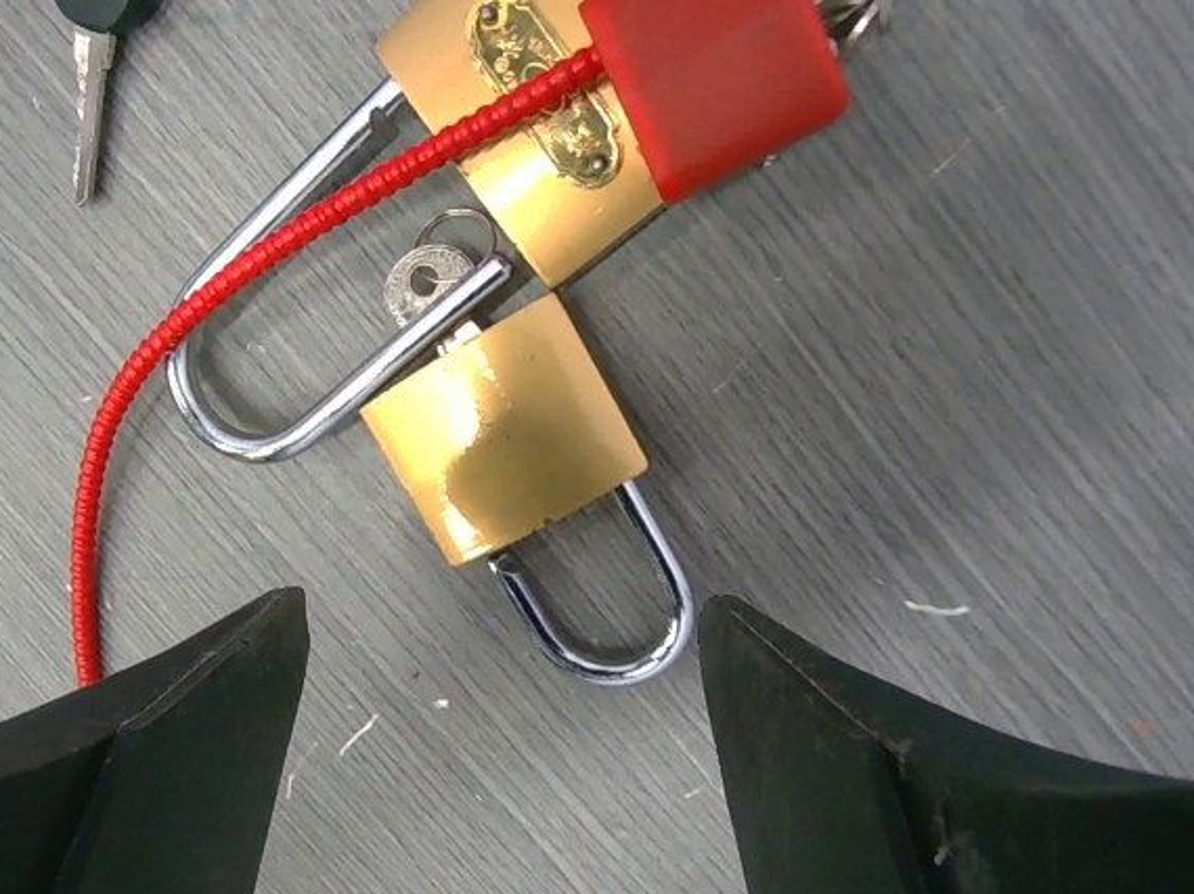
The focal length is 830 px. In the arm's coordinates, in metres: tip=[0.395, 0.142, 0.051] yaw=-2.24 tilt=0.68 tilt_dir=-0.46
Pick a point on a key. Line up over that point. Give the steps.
Key: pixel (93, 61)
Spot straight below the gripper: (530, 558)
Error right in the picture ≈ -0.094 m
Error up in the picture ≈ 0.107 m
Picture right, in the arm's axes = (cos(yaw), sin(yaw)) = (cos(-2.24), sin(-2.24)) = (-0.620, -0.784)
Picture up, in the arm's axes = (-sin(yaw), cos(yaw)) = (0.784, -0.620)
Move = error right × picture right + error up × picture up = -0.094 × (-0.620, -0.784) + 0.107 × (0.784, -0.620) = (0.142, 0.007) m
New position = tip + move = (0.395, 0.142) + (0.142, 0.007) = (0.537, 0.149) m
Length of the move = √(0.142² + 0.007²) = 0.142 m
Lined up before the move (within 0.02 m)? 0.142 ≥ 0.02, so no
